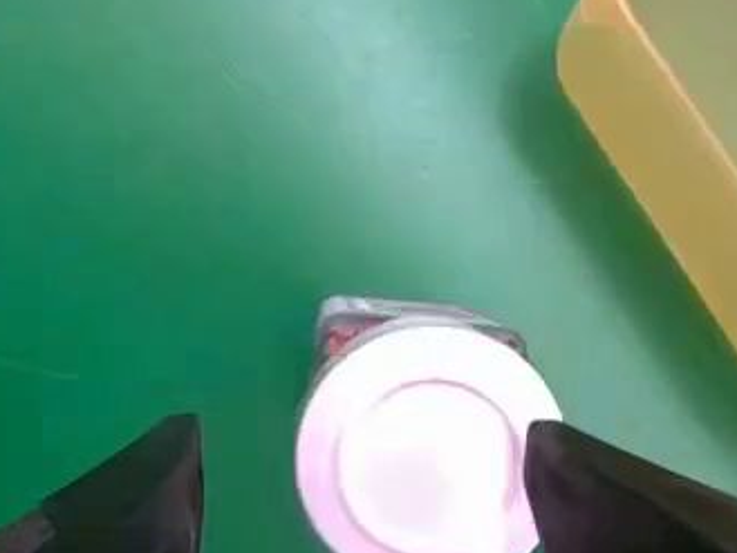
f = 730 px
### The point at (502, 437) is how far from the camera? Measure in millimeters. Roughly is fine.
115 millimetres.

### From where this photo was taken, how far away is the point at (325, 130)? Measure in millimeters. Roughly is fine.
222 millimetres.

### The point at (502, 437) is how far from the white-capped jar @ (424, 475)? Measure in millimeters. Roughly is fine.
14 millimetres.

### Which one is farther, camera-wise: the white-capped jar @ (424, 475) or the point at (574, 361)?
The point at (574, 361).

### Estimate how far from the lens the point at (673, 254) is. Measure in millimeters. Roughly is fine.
232 millimetres.

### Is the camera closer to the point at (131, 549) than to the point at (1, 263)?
Yes.

